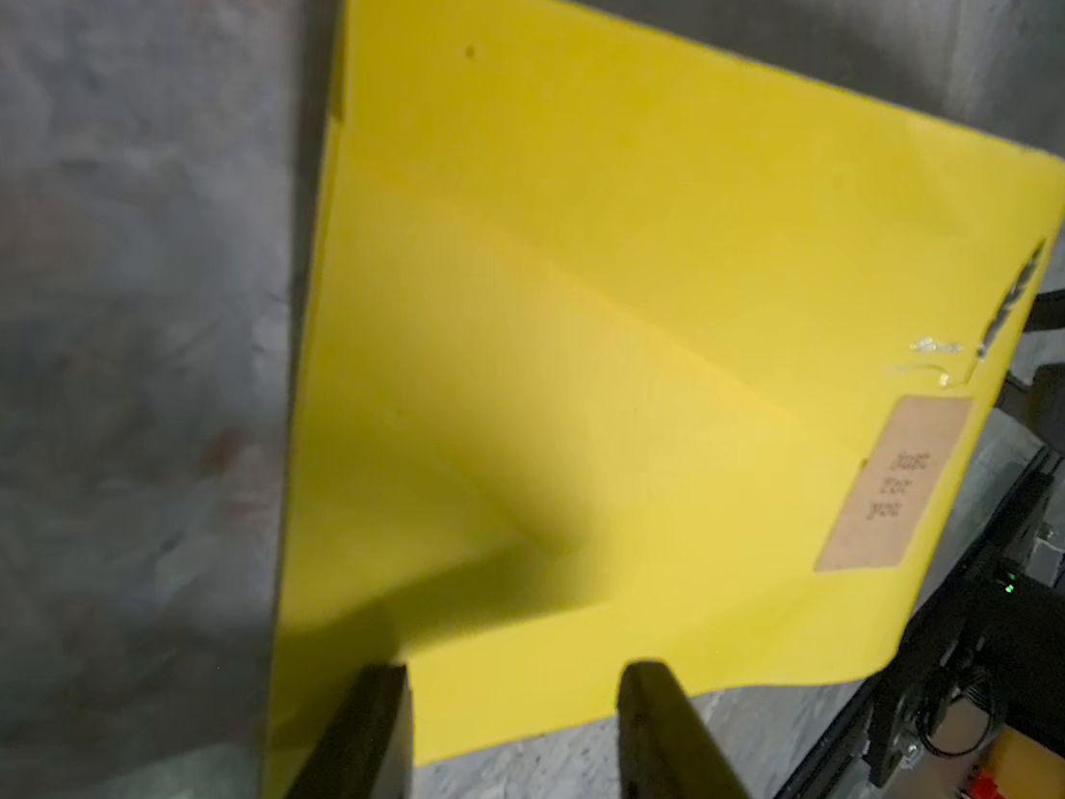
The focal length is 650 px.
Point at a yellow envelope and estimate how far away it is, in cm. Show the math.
Location: (674, 279)
Endpoints: (494, 743), (717, 52)
Size in pixels = √((717 - 494)² + (743 - 52)²) = 726 px
True size ≈ 11.5 cm
Depth = focal length × true size / size in pixels = 650 × 11.5 / 726 = 10.3 cm
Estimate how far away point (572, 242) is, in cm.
8.8
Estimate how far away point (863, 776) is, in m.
0.304
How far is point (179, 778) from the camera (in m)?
0.083
